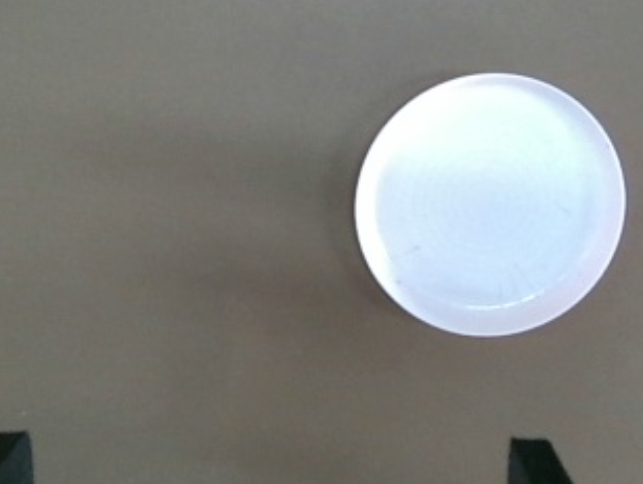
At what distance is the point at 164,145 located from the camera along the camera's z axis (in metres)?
0.568

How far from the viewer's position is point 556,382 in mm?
609

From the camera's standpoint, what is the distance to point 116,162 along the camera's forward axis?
0.571 metres

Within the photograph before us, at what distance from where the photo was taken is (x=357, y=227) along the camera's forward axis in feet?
1.855

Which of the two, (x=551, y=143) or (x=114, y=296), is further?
(x=114, y=296)

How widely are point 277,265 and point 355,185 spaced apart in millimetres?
81

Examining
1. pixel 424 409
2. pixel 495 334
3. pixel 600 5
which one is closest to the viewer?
pixel 600 5

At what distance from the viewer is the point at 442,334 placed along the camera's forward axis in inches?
23.65

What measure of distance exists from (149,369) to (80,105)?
20.0 centimetres

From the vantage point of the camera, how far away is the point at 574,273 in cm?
57.4

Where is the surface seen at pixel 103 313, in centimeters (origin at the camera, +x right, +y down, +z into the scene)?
(-15.9, 5.1, 60.2)

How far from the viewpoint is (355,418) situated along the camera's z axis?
0.620 meters

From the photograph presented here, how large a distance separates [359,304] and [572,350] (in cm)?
16.1

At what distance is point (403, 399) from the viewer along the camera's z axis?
615 mm

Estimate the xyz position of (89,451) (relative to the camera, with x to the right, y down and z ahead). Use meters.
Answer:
(-0.176, 0.157, 0.632)

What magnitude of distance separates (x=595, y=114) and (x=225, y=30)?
263mm

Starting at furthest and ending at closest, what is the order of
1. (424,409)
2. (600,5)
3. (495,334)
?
(424,409), (495,334), (600,5)

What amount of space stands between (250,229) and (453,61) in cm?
18.5

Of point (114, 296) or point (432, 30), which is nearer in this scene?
point (432, 30)

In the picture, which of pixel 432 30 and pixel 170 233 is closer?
pixel 432 30

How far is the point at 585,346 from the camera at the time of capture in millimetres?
601

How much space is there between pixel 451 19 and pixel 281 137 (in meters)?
0.142

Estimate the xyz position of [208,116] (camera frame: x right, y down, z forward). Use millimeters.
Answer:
(-79, -88, 561)
